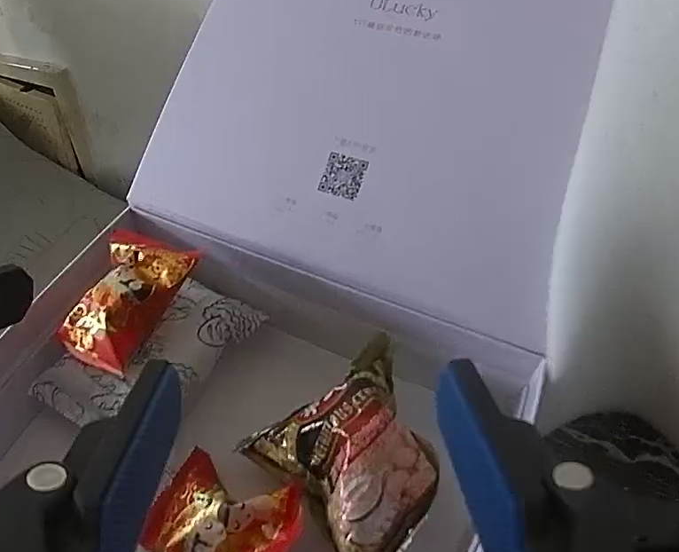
Question: Estimate the distance that separates the spot at pixel <667, 289> and the spot at pixel <231, 357>. I need it in centimeters. Reply in plain English.
Answer: The straight-line distance between the spot at pixel <667, 289> and the spot at pixel <231, 357> is 20.9 cm.

Question: Estimate the distance that separates the spot at pixel <123, 516> and the spot at pixel <146, 197>. I need it in centimeters. Reply in plain English.
Answer: The straight-line distance between the spot at pixel <123, 516> and the spot at pixel <146, 197> is 22.1 cm.

Question: Estimate the distance that separates the spot at pixel <242, 73> and the spot at pixel <491, 204>. I need it in centimeters. Reply in plain English.
Answer: The straight-line distance between the spot at pixel <242, 73> and the spot at pixel <491, 204> is 14.2 cm.

Question: Which one is closer up, the spot at pixel <32, 81> or the spot at pixel <231, 357>? Reply in plain English.
Answer: The spot at pixel <32, 81> and the spot at pixel <231, 357> differ in depth, and the closer of them is the spot at pixel <231, 357>.

Question: How much more depth does the spot at pixel <146, 197> have than the spot at pixel <667, 289>? I need it in centimeters. Reply in plain English.
Answer: The spot at pixel <146, 197> is farther from the camera than the spot at pixel <667, 289> by 8.2 cm.

Question: How far back from the lens is the spot at pixel <242, 73>? I need it in centimeters. Reply in plain English.
Answer: Looking through the camera, the spot at pixel <242, 73> is about 26.3 cm away.

Question: What's the depth of the spot at pixel <123, 516> in this frame? I need it in centimeters. Reply in plain English.
Answer: The picture puts the spot at pixel <123, 516> at a depth of 7.6 cm.

Question: What's the depth to the spot at pixel <491, 204>? I need it in centimeters. Reply in plain English.
Answer: The spot at pixel <491, 204> sits 22.1 cm from the camera.

